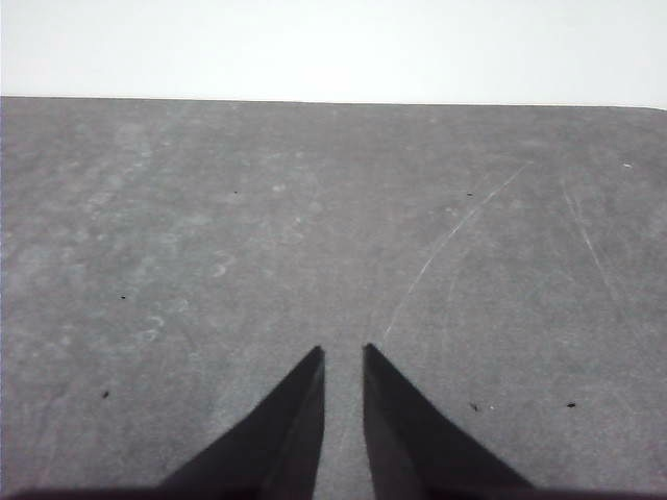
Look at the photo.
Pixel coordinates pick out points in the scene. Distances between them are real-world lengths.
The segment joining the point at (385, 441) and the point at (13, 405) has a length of 23.7 cm.
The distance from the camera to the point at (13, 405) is 24.2 cm.
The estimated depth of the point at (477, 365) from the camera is 27.5 cm.
